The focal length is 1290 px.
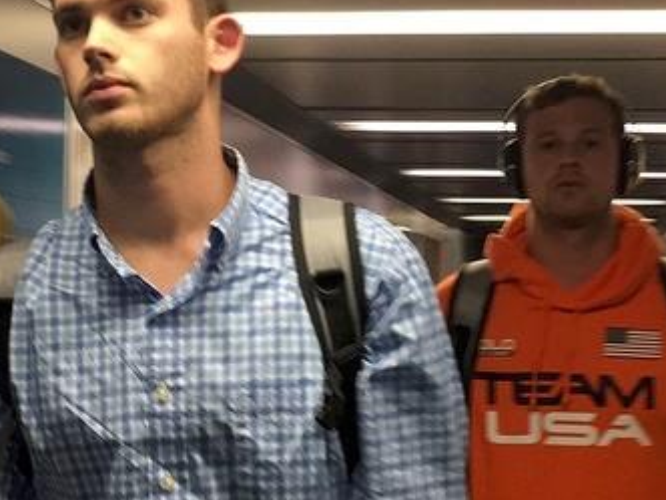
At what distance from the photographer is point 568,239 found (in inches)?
89.7

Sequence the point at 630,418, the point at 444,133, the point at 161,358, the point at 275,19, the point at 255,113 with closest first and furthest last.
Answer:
the point at 161,358
the point at 630,418
the point at 275,19
the point at 255,113
the point at 444,133

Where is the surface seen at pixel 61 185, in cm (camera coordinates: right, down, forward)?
(-71, -17, 340)

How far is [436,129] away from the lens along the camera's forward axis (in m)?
6.47

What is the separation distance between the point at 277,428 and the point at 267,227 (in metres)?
0.26

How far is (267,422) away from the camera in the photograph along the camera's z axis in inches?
56.1

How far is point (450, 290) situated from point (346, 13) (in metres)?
1.64

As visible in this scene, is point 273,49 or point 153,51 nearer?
point 153,51

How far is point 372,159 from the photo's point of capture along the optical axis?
307 inches

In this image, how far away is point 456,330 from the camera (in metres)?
2.24

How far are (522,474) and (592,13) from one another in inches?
76.1

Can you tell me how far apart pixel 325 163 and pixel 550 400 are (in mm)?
4912

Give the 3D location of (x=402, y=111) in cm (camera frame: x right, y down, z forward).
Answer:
(31, -62, 584)

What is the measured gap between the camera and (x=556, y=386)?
2.15m

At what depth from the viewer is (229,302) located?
1489mm

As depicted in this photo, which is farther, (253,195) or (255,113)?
(255,113)

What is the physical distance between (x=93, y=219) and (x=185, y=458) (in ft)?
1.10

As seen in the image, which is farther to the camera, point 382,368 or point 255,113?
point 255,113

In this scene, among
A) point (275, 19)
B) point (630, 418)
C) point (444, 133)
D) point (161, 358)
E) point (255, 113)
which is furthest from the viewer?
point (444, 133)

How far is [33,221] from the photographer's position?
3.20m

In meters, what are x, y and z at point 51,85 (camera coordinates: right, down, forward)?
(-0.71, -0.41, 3.29)

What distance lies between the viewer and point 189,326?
4.86 feet

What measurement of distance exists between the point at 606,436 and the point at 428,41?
2.27 m
